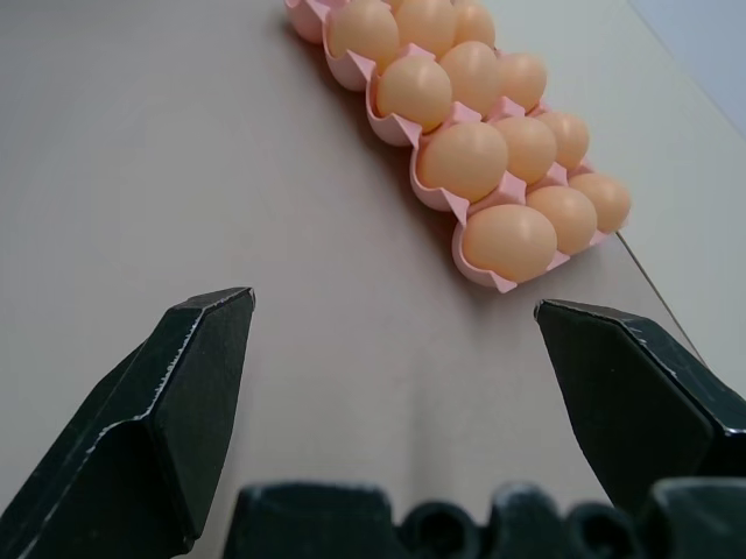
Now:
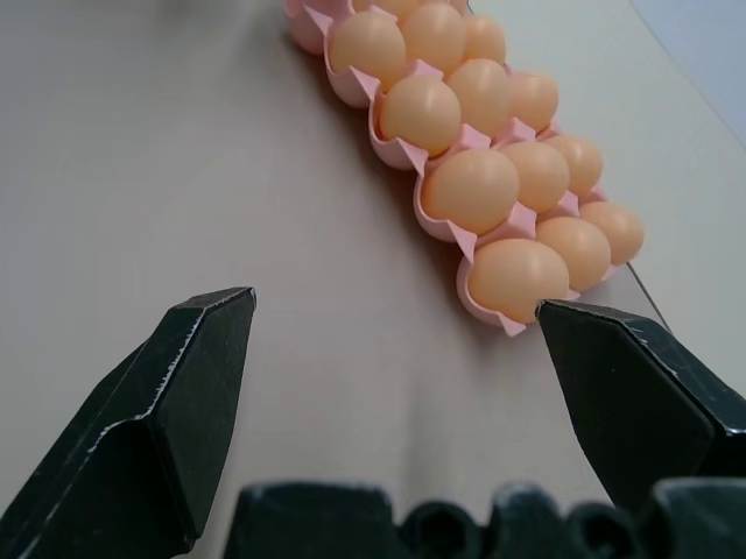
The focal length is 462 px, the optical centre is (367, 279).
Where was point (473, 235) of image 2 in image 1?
[466, 201]
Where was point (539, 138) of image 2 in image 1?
[528, 116]
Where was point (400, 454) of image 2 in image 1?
[402, 399]
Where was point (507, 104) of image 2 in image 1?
[496, 83]
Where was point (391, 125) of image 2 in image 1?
[386, 102]
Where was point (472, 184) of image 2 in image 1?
[464, 154]
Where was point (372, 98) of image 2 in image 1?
[368, 79]
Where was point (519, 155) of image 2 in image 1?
[508, 128]
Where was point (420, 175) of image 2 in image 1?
[415, 148]
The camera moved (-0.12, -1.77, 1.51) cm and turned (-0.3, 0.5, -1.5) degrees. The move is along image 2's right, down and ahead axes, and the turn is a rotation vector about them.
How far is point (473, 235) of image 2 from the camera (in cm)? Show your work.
Match in image 1: (466, 201)
Lens distortion: small
With the camera's turn undone = (466, 201) rotated by (0.3, -0.5, 1.5) degrees = (464, 201)
Parallax in y = 201 - 235 = -34 px
Pixels from centre = 201 - 279 = -78 px
Depth = (focal length * move down - pixels from centre * move ahead) / parallax = (462 * (-1.77) - (-78) * 1.51) / (-34) = (-817.74 - (-117.78)) / (-34) = -699.96 / (-34) = 20.6 cm
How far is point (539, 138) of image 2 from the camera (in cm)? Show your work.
Match in image 1: (528, 116)
Lens distortion: small
With the camera's turn undone = (528, 116) rotated by (0.3, -0.5, 1.5) degrees = (528, 118)
Parallax in y = 118 - 138 = -20 px
Pixels from centre = 118 - 279 = -161 px
Depth = (focal length * move down - pixels from centre * move ahead) / parallax = (462 * (-1.77) - (-161) * 1.51) / (-20) = (-817.74 - (-243.11)) / (-20) = -574.63 / (-20) = 28.7 cm
